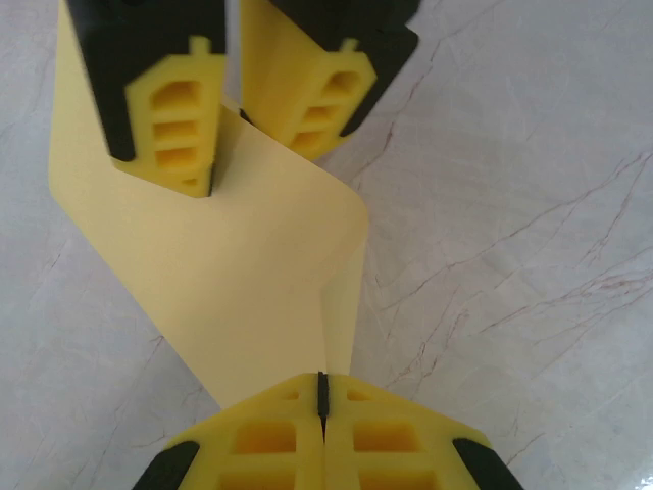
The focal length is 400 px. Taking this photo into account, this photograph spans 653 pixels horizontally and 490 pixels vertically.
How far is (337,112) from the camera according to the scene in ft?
0.374

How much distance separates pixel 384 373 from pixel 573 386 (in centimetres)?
5.8

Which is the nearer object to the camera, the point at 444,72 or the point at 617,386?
the point at 617,386

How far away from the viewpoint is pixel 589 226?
13.0cm

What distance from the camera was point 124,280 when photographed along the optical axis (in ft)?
0.574

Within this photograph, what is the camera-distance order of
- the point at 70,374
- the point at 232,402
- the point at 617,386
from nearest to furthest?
the point at 617,386 < the point at 232,402 < the point at 70,374

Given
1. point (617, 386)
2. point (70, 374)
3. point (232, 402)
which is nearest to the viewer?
point (617, 386)

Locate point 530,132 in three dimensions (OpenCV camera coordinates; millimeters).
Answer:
(75, -41, 143)

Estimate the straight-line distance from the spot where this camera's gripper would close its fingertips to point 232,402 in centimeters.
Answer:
7.0

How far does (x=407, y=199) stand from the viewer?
0.152 m

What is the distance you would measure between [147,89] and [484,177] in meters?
0.114

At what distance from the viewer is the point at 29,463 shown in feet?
0.587

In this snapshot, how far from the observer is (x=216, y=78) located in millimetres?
86

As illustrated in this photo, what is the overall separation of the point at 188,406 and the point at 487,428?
112 mm

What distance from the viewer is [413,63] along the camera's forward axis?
0.164 meters

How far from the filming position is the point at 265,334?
0.135 m

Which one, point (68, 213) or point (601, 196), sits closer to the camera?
point (601, 196)

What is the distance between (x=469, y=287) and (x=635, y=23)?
110 millimetres

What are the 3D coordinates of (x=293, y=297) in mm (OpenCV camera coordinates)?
(-9, 16, 129)

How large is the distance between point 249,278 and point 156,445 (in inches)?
3.39

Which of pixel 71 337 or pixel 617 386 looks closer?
pixel 617 386

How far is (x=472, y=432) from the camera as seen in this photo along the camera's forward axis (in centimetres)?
6.4

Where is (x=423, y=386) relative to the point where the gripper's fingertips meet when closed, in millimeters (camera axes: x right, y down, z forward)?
(34, 12, 42)

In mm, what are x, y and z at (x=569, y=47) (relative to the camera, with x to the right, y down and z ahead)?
(91, -73, 145)

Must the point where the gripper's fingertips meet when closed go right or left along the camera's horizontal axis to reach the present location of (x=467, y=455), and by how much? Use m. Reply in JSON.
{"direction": "right", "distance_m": 0.020}

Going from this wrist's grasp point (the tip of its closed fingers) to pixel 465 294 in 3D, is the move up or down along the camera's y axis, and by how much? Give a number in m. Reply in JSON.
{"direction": "up", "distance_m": 0.019}

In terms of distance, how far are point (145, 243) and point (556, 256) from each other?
5.98 inches
